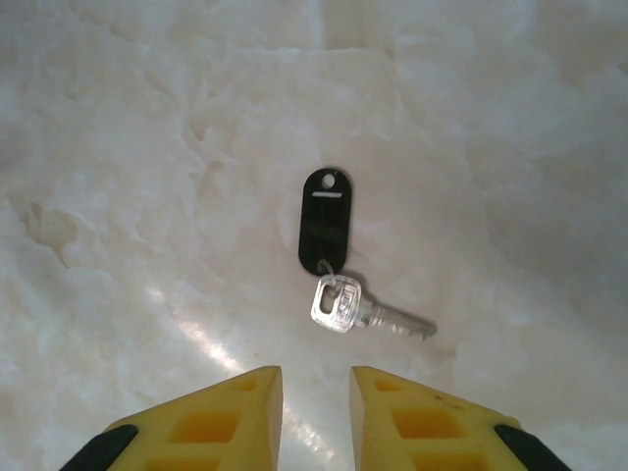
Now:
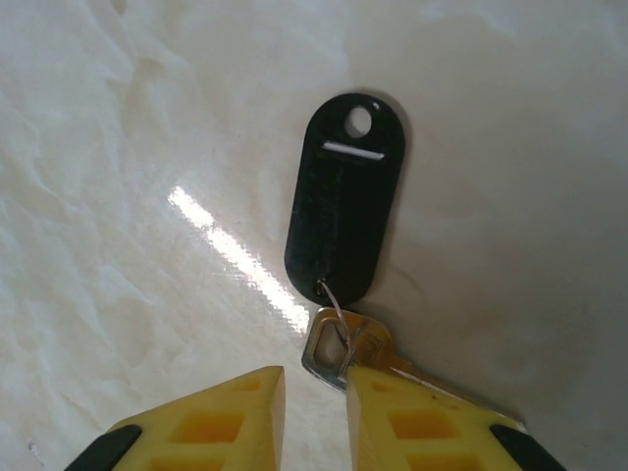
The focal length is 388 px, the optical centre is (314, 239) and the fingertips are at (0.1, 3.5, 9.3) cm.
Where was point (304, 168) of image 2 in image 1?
[304, 206]
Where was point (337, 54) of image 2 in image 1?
[315, 152]
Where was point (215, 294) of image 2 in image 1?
[253, 286]
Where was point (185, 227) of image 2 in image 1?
[235, 248]
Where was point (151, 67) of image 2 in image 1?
[217, 165]
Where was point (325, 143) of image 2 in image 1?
[313, 193]
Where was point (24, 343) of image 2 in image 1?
[106, 356]
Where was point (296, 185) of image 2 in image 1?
[301, 216]
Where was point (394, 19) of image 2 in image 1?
[340, 135]
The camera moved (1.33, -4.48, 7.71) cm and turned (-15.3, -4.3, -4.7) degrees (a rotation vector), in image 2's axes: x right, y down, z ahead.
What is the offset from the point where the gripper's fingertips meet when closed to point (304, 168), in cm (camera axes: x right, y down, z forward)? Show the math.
Match in image 1: (304, 206)
Lens distortion: small
Corrected for the turn = (304, 206) rotated by (15.3, 4.3, 4.7) degrees = (341, 97)
Shift in y = 97 - 168 = -71 px
Pixels from centre = 97 - 239 = -142 px
Depth = (focal length · move down - pixels from centre · move ahead) / shift = (388 · (-4.48) - (-142) · 7.71) / (-71) = (-1738.24 - (-1094.82)) / (-71) = -643.42 / (-71) = 9.1 cm
Right of the camera = (x - centre x) · depth / focal length = (304 - 314) · 9.1 / 388 = -0.2 cm
Down from the camera = (y - centre y) · depth / focal length = (168 - 239) · 9.1 / 388 = -1.7 cm
Offset = (right, down, depth) - fingertips = (-0.2, -1.7, 9.1) - (0.1, 3.5, 9.3) = (-0.3, -5.2, -0.2) cm
Would closing now pinch that exact spot? no
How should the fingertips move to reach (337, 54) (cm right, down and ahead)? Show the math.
Match in image 1: (315, 152)
Lens distortion: small
Corrected for the turn = (315, 152) rotated by (15.3, 4.3, 4.7) degrees = (358, 34)
Shift in x = 358 - 337 = 21 px
Pixels from centre = 358 - 314 = 44 px
Depth = (focal length · move right - pixels from centre · move ahead) / shift = (388 · 1.33 - 44 · 7.71) / 21 = (516.04 - 339.24) / 21 = 176.8 / 21 = 8.4 cm
Right of the camera = (x - centre x) · depth / focal length = (337 - 314) · 8.4 / 388 = 0.5 cm
Down from the camera = (y - centre y) · depth / focal length = (54 - 239) · 8.4 / 388 = -4.0 cm
Offset = (right, down, depth) - fingertips = (0.5, -4.0, 8.4) - (0.1, 3.5, 9.3) = (0.4, -7.5, -0.9) cm
Would closing now pinch that exact spot? no
